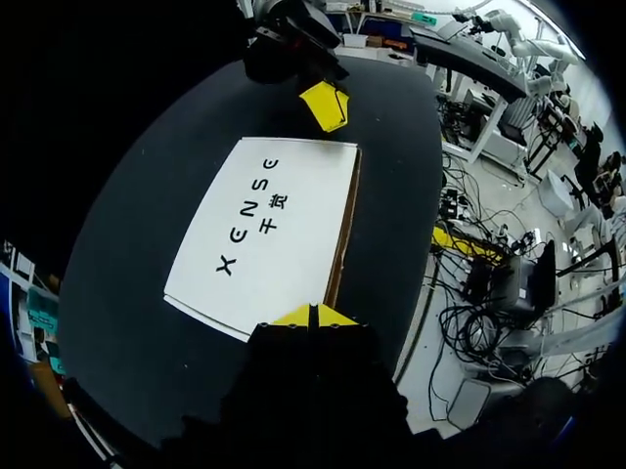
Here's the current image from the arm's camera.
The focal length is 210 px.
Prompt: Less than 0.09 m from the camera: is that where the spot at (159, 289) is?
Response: no

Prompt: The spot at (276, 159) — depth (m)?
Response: Close to 0.197 m.

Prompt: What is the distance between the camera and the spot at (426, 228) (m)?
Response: About 0.192 m.

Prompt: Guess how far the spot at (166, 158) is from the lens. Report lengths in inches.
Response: About 11.5 in from the camera.

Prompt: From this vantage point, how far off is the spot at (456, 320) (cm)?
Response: Depth: 67.5 cm.

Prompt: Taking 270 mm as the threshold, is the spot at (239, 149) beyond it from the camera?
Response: no

